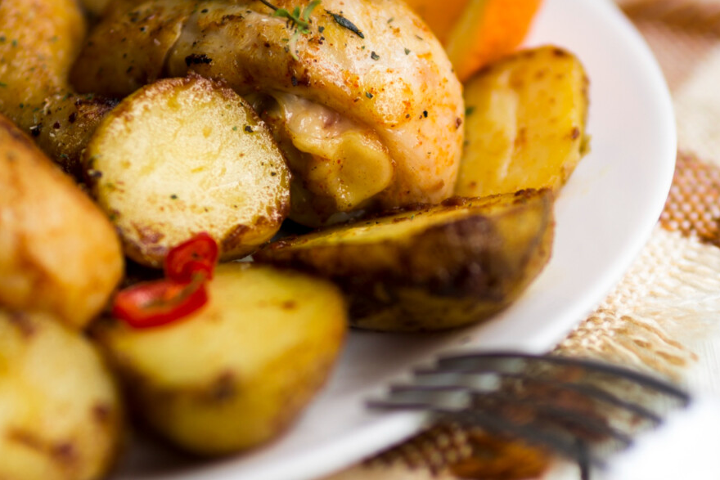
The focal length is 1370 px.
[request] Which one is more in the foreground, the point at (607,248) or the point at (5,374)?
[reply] The point at (5,374)
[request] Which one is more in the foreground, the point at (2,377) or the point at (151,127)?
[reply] The point at (2,377)
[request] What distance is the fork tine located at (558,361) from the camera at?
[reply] ~240mm
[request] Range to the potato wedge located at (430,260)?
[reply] ~243mm
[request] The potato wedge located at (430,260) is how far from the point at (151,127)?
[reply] ~62mm
